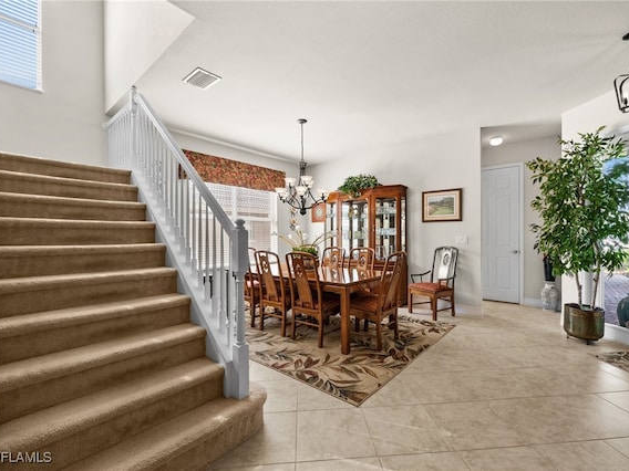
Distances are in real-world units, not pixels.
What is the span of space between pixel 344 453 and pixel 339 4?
9.10 feet

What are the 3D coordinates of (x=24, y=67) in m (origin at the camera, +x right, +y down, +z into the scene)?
(-3.32, -1.94, 3.62)

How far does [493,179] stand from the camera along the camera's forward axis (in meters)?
4.96

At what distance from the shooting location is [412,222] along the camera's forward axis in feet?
16.1

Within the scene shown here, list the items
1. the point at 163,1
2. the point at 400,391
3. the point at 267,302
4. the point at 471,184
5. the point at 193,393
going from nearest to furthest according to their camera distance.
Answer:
the point at 193,393, the point at 400,391, the point at 163,1, the point at 267,302, the point at 471,184

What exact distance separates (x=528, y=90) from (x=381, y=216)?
2.56m

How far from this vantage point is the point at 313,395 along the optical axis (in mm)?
2185

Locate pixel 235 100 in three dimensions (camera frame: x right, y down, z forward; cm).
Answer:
(-89, -156, 347)

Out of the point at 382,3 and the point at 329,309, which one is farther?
the point at 329,309

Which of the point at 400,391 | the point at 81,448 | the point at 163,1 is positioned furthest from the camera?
the point at 163,1

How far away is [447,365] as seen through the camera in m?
2.62

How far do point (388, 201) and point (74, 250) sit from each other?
13.5ft

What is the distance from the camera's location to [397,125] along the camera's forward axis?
4.20 m

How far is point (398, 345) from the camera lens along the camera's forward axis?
3.07 m

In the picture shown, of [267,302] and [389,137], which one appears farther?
[389,137]

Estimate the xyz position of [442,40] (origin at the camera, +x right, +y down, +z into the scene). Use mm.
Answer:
(1025, -1555, 2310)

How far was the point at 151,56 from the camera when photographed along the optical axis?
2.82m

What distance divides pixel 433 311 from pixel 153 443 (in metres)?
3.47

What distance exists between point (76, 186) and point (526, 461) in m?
3.67

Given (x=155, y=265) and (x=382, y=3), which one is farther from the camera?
(x=155, y=265)

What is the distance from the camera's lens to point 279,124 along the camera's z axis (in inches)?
165

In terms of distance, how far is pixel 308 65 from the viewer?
2.72 metres

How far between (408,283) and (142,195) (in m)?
3.90
